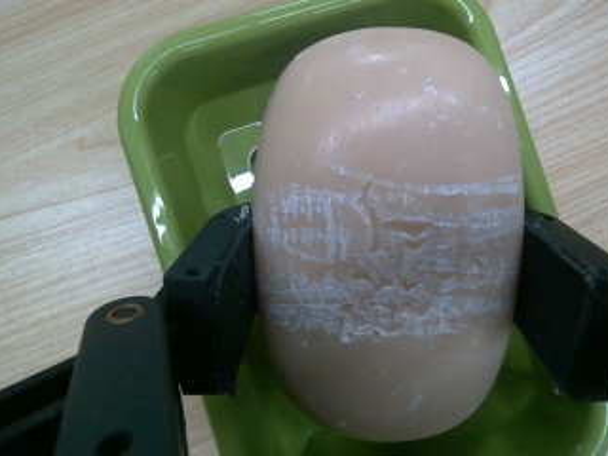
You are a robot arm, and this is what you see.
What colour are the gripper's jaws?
The gripper's jaws are black.
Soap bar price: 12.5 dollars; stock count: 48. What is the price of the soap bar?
12.5 dollars
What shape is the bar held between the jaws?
It is a rounded oblong, close to an oval.
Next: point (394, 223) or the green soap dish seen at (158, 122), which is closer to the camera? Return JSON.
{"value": "point (394, 223)"}
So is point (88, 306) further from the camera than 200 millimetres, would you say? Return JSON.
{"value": false}
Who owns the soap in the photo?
Can't tell from the photo.
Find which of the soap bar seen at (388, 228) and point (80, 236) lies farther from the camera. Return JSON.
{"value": "point (80, 236)"}
